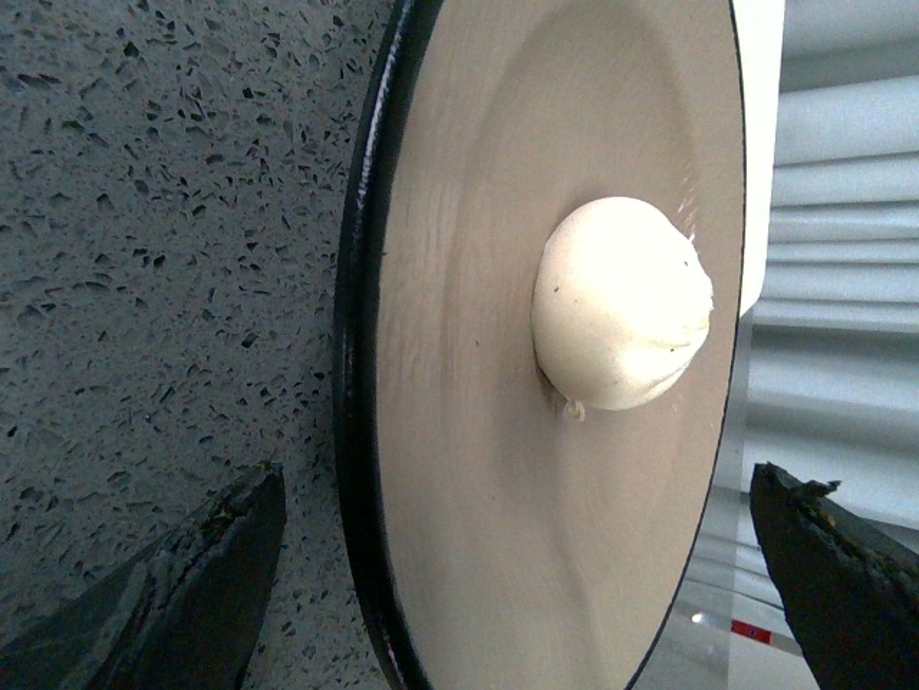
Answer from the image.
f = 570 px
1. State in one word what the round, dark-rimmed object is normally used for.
Serving
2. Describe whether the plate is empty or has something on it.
Has something on it
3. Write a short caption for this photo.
Pale round bun on a plate
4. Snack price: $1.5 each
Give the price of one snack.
$1.5
5. Estimate the bun at (x=619, y=305)'s real width, not how big it looks in the image.
About 45 millimetres
